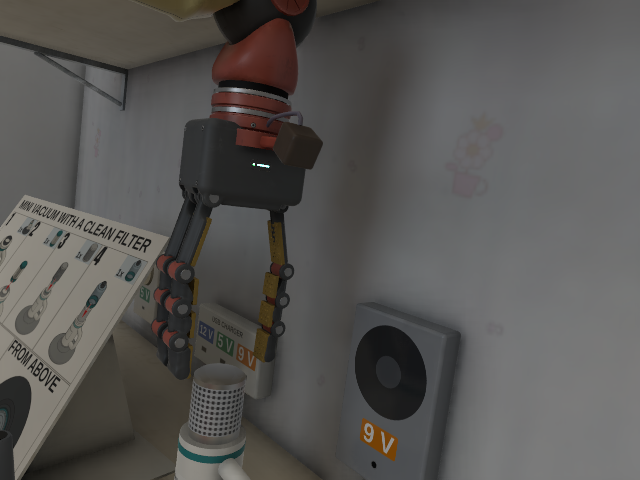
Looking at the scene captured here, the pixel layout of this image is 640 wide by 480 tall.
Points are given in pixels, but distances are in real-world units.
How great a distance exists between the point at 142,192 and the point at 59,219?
354 millimetres

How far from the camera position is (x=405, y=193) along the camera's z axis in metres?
0.490

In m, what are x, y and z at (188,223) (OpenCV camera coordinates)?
(-0.103, -0.013, 0.378)

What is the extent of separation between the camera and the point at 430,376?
427mm

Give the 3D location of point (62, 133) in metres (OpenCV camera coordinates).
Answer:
(-0.689, -0.285, 1.297)

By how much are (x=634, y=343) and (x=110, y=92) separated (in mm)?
1169

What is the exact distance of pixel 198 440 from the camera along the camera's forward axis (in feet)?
1.301

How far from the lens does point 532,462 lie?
38.6 cm

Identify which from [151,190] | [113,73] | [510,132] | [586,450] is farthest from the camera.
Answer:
[113,73]

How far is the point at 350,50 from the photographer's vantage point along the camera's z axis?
55.5cm

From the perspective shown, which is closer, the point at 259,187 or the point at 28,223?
the point at 259,187

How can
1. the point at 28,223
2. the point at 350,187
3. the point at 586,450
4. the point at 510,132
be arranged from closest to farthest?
the point at 586,450, the point at 510,132, the point at 350,187, the point at 28,223

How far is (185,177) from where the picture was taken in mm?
373

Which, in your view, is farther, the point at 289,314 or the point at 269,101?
the point at 289,314

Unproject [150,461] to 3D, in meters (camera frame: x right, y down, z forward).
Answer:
(-0.192, 0.251, 0.551)

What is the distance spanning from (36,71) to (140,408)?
98.9 centimetres

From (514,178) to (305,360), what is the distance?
1.082 ft

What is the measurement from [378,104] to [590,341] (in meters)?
0.306

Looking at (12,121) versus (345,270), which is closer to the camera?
(345,270)

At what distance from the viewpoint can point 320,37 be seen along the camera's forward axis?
59.5 centimetres

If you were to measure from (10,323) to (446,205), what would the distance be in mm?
510

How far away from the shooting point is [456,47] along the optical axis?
1.479 ft

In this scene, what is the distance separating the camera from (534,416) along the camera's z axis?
38.6 centimetres
